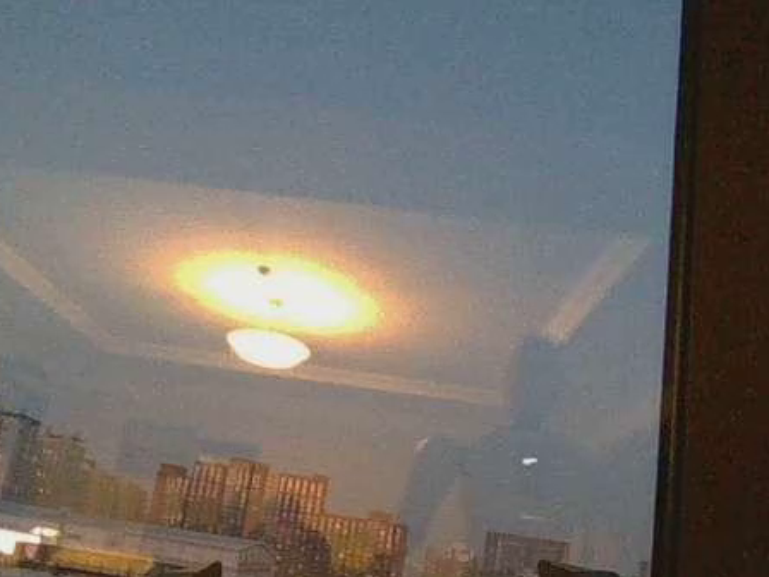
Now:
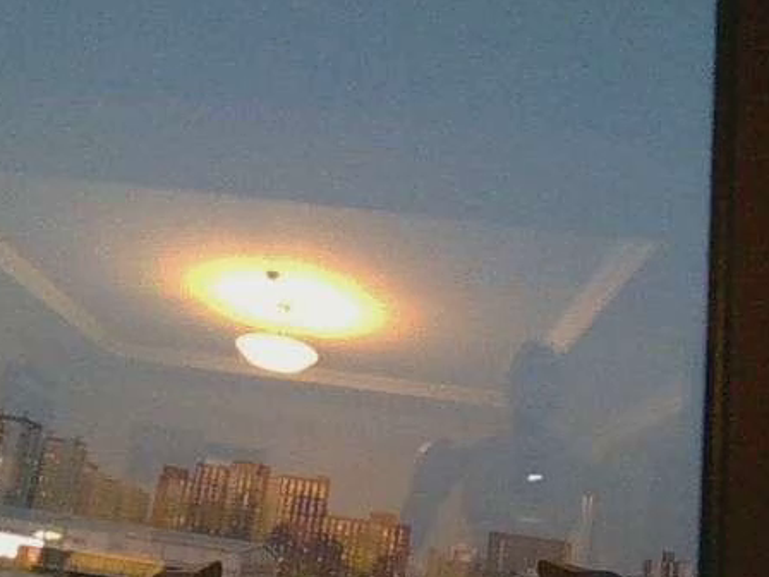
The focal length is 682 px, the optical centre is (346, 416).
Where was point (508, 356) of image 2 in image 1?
[502, 352]
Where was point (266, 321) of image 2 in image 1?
[258, 317]
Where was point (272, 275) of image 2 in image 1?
[263, 270]
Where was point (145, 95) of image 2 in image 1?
[138, 87]
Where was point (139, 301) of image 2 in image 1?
[132, 295]
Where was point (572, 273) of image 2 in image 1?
[566, 270]
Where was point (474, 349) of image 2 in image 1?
[467, 345]
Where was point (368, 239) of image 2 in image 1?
[361, 234]
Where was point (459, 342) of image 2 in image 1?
[452, 338]
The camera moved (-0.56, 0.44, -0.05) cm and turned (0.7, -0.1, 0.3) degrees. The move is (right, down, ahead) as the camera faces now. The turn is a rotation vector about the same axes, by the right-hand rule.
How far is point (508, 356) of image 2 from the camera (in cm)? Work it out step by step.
Match in image 1: (502, 352)
Lens distortion: small
Without the rotation = (502, 352) rotated by (-0.7, 0.1, -0.3) degrees = (503, 360)
Disparity in x = 503 - 508 = -5 px, too small to triangulate
Depth ≈ 64.6 cm
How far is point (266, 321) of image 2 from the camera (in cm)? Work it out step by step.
Match in image 1: (258, 317)
Lens distortion: small
Without the rotation = (258, 317) rotated by (-0.7, 0.1, -0.3) degrees = (259, 326)
Disparity in x = 259 - 266 = -7 px, too small to triangulate
Depth ≈ 64.8 cm
